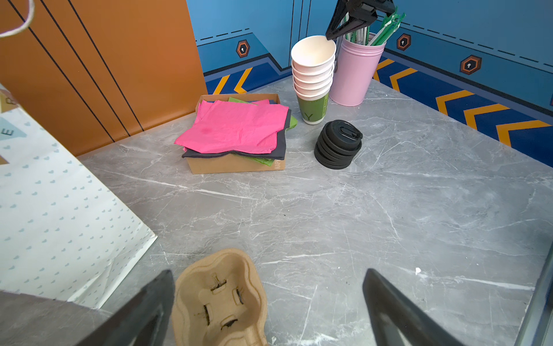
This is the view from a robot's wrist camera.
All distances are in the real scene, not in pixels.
Prompt: Measure the straight-line distance from the spot at pixel 451,327 to the spot at pixel 248,72.
Response: About 696 millimeters

Prompt: Say which is nearer to the lens: the spot at pixel 75,102 or the spot at pixel 248,72.
Response: The spot at pixel 75,102

Prompt: The spot at pixel 451,327 further away than the spot at pixel 229,167? Return a boolean.
Response: False

Prompt: How far away from the viewer does the spot at pixel 316,129 sit?
Response: About 525 millimeters

Prompt: Estimate the distance from the camera to the spot at pixel 403,213.
Response: About 376 millimeters

